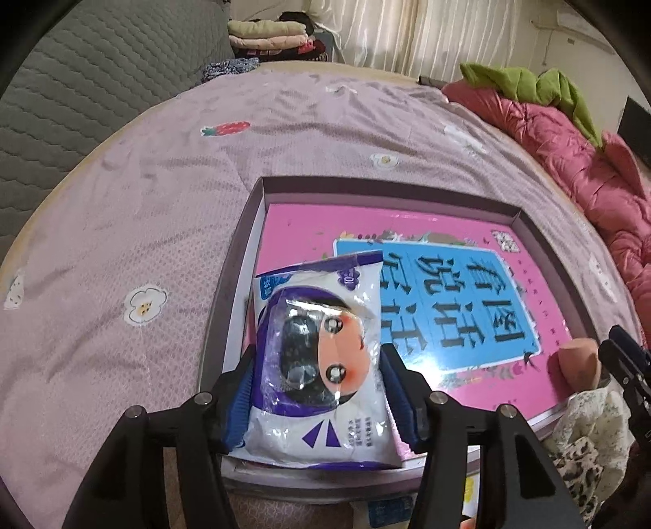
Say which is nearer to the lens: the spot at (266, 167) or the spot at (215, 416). the spot at (215, 416)
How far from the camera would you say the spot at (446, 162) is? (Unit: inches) about 11.6 inches
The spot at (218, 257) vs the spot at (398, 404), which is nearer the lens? the spot at (398, 404)
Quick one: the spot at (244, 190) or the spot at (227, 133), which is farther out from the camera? the spot at (227, 133)
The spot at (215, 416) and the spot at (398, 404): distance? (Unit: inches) about 2.6 inches
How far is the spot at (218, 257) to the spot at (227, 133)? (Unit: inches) about 9.6 inches
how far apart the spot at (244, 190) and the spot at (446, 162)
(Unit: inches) about 10.8 inches
